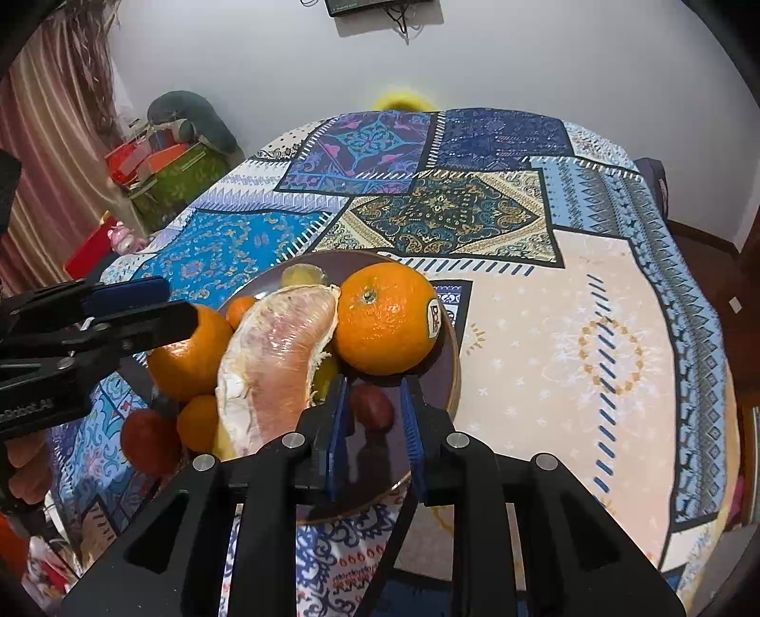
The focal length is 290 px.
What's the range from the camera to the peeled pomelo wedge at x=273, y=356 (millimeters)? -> 131
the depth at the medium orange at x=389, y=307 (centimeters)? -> 14.3
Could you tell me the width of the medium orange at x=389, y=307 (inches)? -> 2.1
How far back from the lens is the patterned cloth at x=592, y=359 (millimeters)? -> 144
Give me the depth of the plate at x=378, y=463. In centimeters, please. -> 13.3
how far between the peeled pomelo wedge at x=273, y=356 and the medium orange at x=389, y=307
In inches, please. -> 2.4
